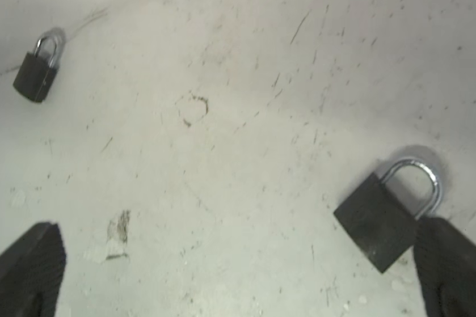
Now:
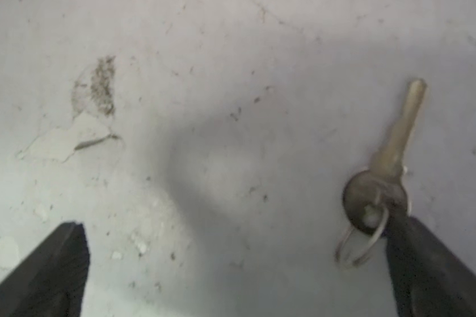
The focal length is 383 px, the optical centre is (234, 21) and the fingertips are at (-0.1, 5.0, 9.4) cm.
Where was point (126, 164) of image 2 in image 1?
[130, 271]
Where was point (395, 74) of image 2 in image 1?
[251, 246]
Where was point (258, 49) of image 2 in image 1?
[196, 221]
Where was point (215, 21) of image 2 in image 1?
[178, 202]
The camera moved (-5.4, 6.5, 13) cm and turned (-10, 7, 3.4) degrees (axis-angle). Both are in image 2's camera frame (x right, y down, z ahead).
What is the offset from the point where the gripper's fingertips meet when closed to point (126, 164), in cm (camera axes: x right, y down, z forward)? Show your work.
Match in image 1: (130, 271)
Lens distortion: small, but non-square pixels can throw off triangulation
Depth by eye: about 12.3 cm
Right of the camera: about -3.5 cm
Down from the camera: about 4.3 cm
Offset = (right, down, depth) - fingertips = (-3.5, 4.3, 12.3) - (-0.1, 5.0, 9.4) = (-3.4, -0.7, 2.9) cm
Between the fingers? no
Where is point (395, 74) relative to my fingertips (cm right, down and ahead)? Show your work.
Match in image 1: (251, 246)
Lens distortion: small
Corrected for the turn = (251, 246) rotated by (10, -7, -3.4) degrees = (215, 164)
Disparity in x = 215 - 395 = -180 px
Pixels from centre = 215 - 234 = -19 px
Depth = (focal length * move right - pixels from centre * move ahead) / disparity = (383 * (-5.4) - (-19) * 13) / (-180) = (-2068.2 - (-247)) / (-180) = -1821.2 / (-180) = 10.1 cm
Right of the camera = (x - centre x) * depth / focal length = (395 - 234) * 10.1 / 383 = 4.2 cm
Down from the camera = (y - centre y) * depth / focal length = (74 - 21) * 10.1 / 383 = 1.4 cm
Offset = (right, down, depth) - fingertips = (4.2, 1.4, 10.1) - (-0.1, 5.0, 9.4) = (4.3, -3.6, 0.7) cm
Between the fingers? no
